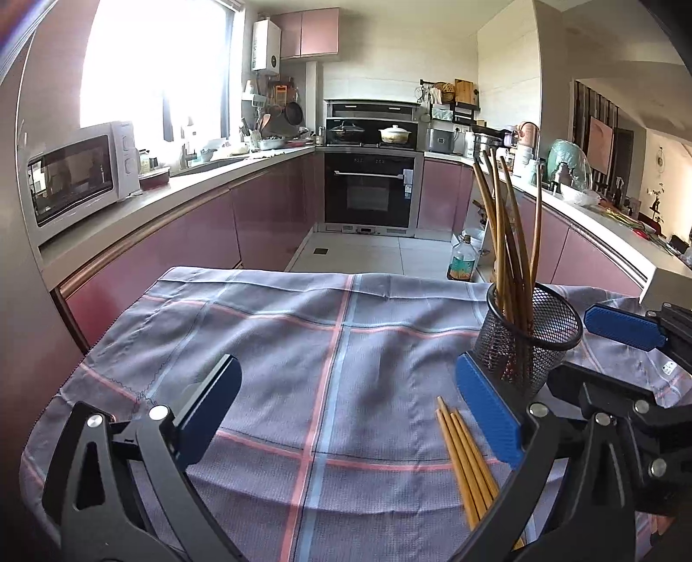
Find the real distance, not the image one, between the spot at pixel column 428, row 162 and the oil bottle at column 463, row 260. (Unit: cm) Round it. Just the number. 91
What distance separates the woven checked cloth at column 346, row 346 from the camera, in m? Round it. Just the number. 0.27
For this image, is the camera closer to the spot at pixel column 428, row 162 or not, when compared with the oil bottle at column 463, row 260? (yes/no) no
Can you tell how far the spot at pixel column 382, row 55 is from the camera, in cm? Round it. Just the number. 193
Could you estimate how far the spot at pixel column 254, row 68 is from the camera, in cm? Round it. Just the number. 164
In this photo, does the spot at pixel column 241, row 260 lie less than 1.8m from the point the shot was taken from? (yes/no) yes
